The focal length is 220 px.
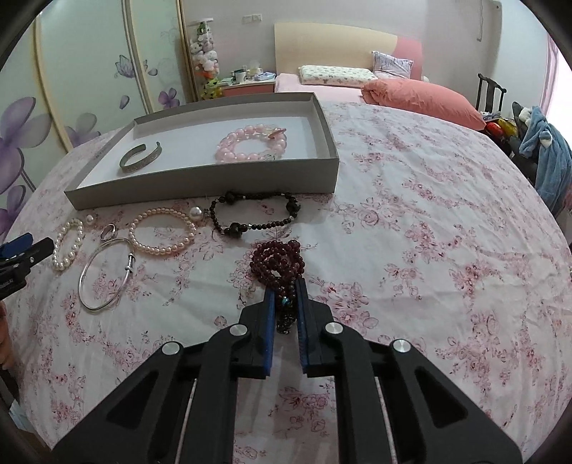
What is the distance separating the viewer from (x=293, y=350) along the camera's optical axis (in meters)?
0.106

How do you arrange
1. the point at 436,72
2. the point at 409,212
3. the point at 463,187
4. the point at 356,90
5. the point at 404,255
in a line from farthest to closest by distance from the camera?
the point at 436,72
the point at 356,90
the point at 463,187
the point at 409,212
the point at 404,255

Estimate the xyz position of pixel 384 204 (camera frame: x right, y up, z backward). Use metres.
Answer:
(0.084, 0.023, -0.174)

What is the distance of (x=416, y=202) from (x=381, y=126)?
0.168 m

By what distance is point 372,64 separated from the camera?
1.544m

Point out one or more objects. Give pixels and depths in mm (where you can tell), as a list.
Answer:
- grey tray (200, 185): 174 mm
- black bead bracelet (257, 211)
- dark red bead bracelet (277, 262)

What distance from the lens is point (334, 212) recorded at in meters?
0.170

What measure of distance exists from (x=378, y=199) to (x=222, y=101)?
28.0 cm

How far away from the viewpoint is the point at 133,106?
1.050 meters

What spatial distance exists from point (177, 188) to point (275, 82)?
185.8 cm

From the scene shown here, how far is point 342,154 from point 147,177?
19.8 centimetres

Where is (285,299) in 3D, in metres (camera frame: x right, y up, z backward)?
(0.000, -0.035, -0.111)

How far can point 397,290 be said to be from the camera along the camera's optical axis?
0.125 meters

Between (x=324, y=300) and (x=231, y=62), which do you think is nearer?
(x=324, y=300)

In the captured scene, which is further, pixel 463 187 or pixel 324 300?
pixel 463 187

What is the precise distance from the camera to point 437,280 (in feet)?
0.412

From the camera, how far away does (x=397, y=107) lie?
0.883 metres

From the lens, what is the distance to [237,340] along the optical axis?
69mm
